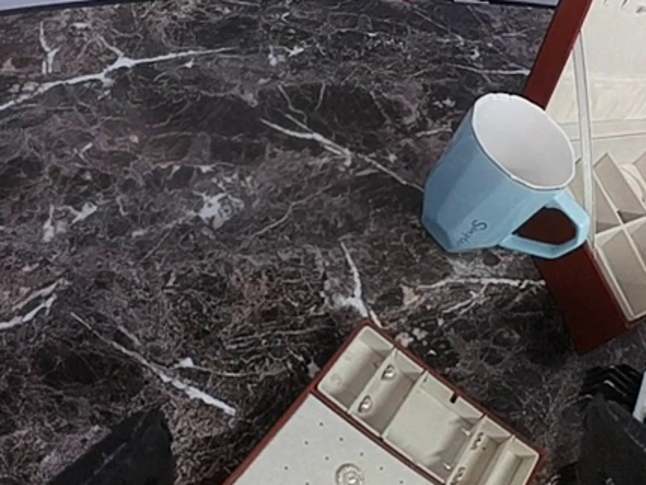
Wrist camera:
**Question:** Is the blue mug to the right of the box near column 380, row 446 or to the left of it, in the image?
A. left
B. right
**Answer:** B. right

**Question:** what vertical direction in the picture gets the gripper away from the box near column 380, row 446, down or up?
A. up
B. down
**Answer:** A. up

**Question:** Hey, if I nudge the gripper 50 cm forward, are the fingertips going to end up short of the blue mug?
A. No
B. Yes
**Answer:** A. No

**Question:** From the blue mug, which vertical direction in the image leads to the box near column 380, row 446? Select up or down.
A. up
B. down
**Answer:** B. down

